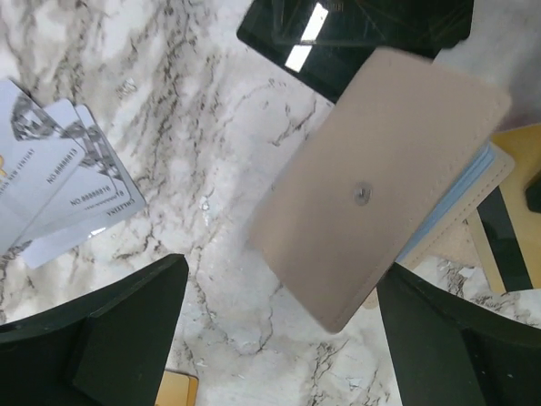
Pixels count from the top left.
How deep is the card holder @ (x=409, y=123) relative to the fingertips, in the gripper's pointing direction, in centimeters? Leave out the unit.
Answer: 3
Is the card holder @ (x=409, y=123) on the left or right of the gripper as seen in the photo?
Answer: right
